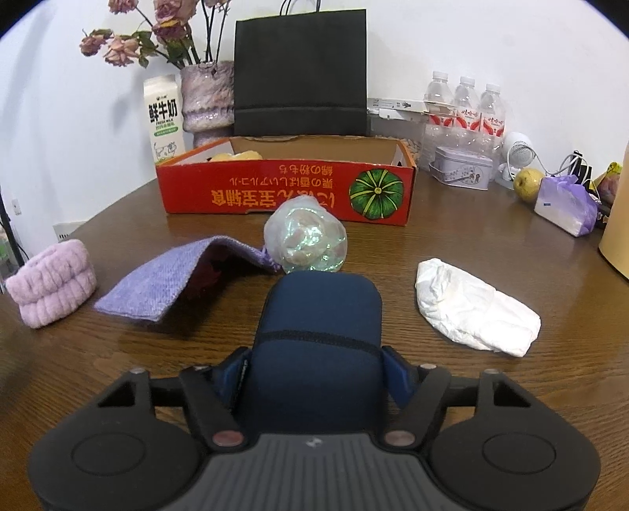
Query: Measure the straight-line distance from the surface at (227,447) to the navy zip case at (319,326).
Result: About 87mm.
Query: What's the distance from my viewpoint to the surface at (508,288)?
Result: About 224mm from the camera.
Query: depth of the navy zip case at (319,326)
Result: Looks like 136mm.
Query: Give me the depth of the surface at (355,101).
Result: 437mm.
